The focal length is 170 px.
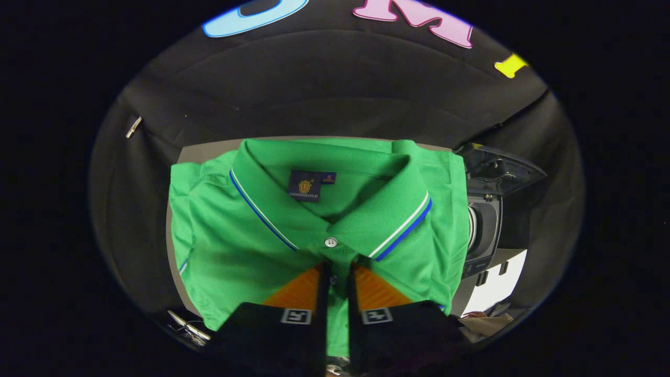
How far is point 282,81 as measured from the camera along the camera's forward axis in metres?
0.428

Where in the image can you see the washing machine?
(484, 230)

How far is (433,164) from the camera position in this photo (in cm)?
18.8

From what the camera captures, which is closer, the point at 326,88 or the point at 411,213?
the point at 411,213

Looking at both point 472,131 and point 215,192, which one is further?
point 472,131

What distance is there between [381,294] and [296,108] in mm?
722

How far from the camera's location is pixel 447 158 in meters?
0.188

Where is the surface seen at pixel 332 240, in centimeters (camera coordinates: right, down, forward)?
(-0.5, 4.1, 13.5)

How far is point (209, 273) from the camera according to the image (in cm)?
12.2

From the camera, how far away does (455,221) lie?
16.4 cm

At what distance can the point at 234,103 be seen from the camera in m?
0.485

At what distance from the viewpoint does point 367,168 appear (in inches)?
6.49

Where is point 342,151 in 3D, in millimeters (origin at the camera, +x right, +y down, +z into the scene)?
(4, -50, 162)

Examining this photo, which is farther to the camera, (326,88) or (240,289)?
(326,88)

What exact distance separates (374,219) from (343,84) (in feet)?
1.890

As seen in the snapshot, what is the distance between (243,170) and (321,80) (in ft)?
1.661

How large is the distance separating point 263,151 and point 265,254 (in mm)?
120

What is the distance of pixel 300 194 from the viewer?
0.518 ft

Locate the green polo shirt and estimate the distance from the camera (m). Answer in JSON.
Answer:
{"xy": [246, 235], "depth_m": 0.146}

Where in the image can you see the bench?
(209,148)
